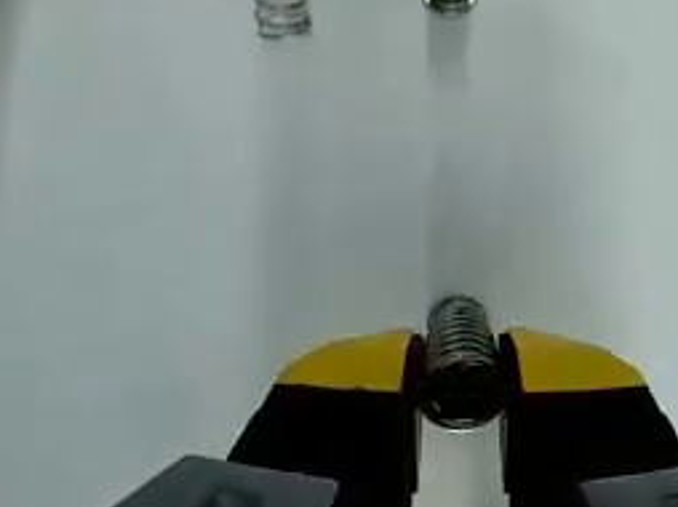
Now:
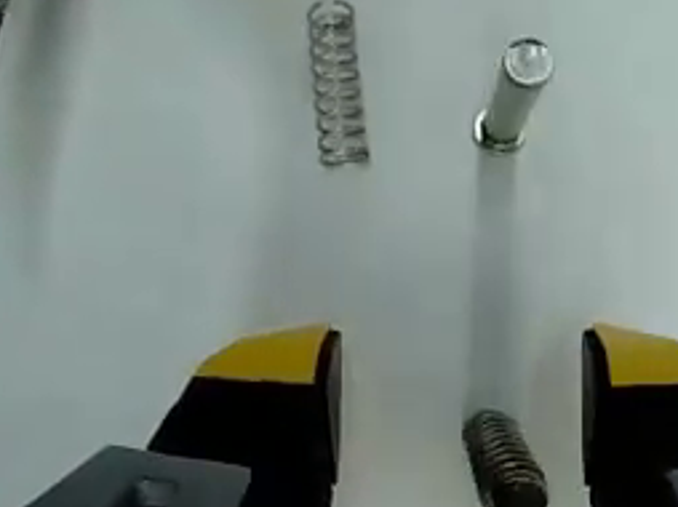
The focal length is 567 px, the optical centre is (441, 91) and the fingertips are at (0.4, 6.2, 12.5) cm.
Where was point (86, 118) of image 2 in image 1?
[37, 31]
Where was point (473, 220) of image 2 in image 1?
[426, 89]
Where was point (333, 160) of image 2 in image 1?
[272, 32]
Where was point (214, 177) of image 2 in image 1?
[167, 82]
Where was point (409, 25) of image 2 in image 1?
out of view
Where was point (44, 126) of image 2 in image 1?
out of view
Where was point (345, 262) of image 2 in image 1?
[288, 145]
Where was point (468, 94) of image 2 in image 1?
out of view
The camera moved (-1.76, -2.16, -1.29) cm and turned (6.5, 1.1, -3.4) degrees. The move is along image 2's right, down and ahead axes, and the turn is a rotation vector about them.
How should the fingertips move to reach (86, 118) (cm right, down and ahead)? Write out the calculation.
Match in image 1: (37, 31)
Lens distortion: too large to triangulate
Depth by eye ≈ 17.6 cm
Right of the camera ≈ -12.8 cm
Down from the camera ≈ 1.0 cm
Offset = (right, down, depth) - fingertips = (-12.8, 1.0, 17.6) - (0.4, 6.2, 12.5) = (-13.2, -5.2, 5.1) cm
Between the fingers? no
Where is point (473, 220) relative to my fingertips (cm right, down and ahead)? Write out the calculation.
Match in image 1: (426, 89)
Lens distortion: small
With the camera's turn undone = (426, 89) rotated by (-6.5, -1.1, 3.4) degrees = (413, 152)
Parallax in y = 152 - 220 = -68 px
Pixels from centre = 152 - 91 = 61 px
Depth = (focal length * move down - pixels from centre * move ahead) / parallax = (567 * (-2.16) - 61 * (-1.29)) / (-68) = (-1224.72 - (-78.69)) / (-68) = -1146.03 / (-68) = 16.9 cm
Right of the camera = (x - centre x) * depth / focal length = (473 - 441) * 16.9 / 567 = 1.0 cm
Down from the camera = (y - centre y) * depth / focal length = (220 - 91) * 16.9 / 567 = 3.8 cm
Offset = (right, down, depth) - fingertips = (1.0, 3.8, 16.9) - (0.4, 6.2, 12.5) = (0.6, -2.4, 4.4) cm
Between the fingers? no
